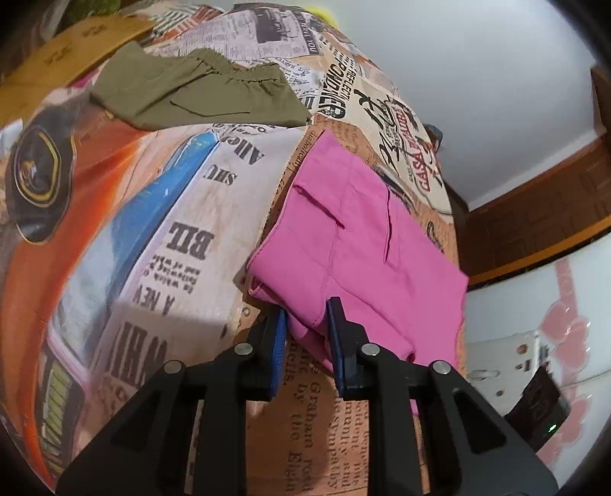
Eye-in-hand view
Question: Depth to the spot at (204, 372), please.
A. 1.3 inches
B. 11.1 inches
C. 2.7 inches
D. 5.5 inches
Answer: C

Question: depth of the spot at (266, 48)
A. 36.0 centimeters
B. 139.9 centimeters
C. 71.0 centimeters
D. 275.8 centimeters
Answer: A

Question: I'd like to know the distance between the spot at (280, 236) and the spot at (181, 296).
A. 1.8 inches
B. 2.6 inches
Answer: B

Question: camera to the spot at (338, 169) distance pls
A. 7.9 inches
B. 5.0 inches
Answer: A

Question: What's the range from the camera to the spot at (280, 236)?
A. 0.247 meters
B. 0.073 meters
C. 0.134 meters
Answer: C

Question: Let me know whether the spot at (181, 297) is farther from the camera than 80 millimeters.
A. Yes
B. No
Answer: A

